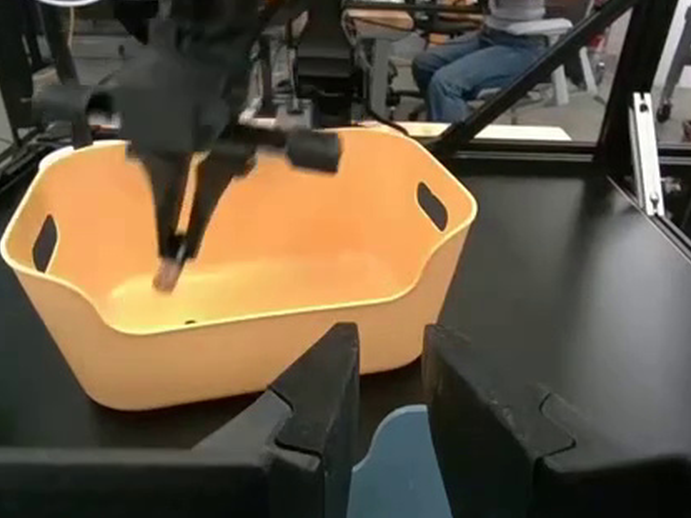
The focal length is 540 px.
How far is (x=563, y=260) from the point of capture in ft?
1.759

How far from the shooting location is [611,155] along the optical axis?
2.338 feet

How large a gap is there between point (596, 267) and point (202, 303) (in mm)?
376

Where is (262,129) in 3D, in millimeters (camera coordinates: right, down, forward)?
(-52, -81, 335)

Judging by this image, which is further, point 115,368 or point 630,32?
point 630,32

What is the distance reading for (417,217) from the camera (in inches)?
18.41

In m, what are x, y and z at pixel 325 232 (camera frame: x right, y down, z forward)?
(-0.019, -0.025, 0.514)

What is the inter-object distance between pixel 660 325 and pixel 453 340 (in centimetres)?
43.2

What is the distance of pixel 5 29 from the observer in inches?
102.78

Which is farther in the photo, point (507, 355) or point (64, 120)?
point (507, 355)

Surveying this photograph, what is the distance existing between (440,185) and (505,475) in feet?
1.168

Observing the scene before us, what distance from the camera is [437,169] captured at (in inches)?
16.42

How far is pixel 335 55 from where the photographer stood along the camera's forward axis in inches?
24.51

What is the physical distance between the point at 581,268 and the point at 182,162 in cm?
39.0

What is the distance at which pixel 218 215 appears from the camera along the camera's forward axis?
48.3 centimetres

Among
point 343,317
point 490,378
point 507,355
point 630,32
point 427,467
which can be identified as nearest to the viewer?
point 490,378

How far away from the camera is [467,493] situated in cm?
7.9

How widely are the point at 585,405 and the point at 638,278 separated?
0.205m

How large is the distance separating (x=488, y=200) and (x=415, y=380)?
33.0 centimetres

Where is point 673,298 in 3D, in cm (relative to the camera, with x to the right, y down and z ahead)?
(29.6, 3.6, 48.4)

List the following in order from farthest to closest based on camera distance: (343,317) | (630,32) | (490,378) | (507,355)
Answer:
(630,32)
(507,355)
(343,317)
(490,378)

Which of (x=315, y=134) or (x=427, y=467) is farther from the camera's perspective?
(x=315, y=134)

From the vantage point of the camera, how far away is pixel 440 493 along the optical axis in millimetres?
218
